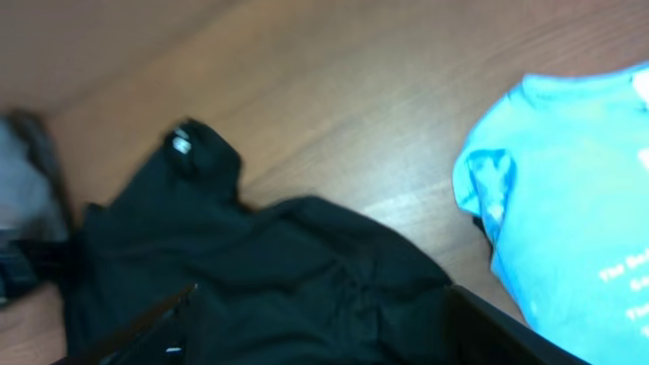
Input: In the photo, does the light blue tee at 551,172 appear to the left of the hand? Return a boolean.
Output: false
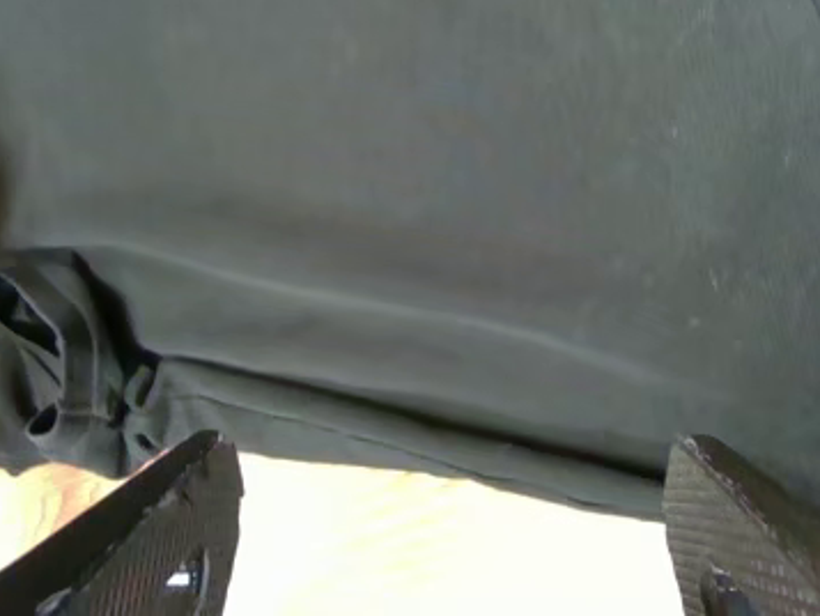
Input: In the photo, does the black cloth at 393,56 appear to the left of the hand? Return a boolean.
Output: true
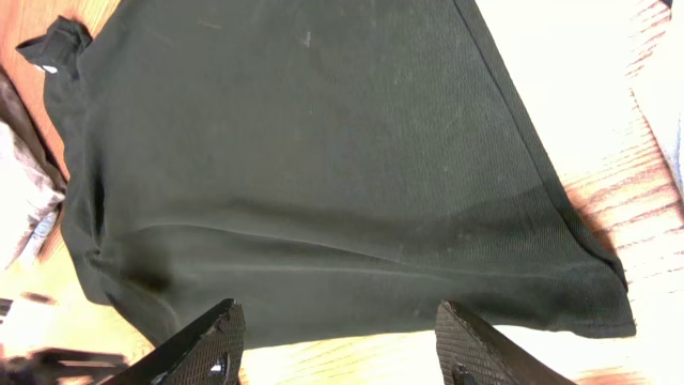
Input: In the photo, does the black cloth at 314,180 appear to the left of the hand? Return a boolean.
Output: true
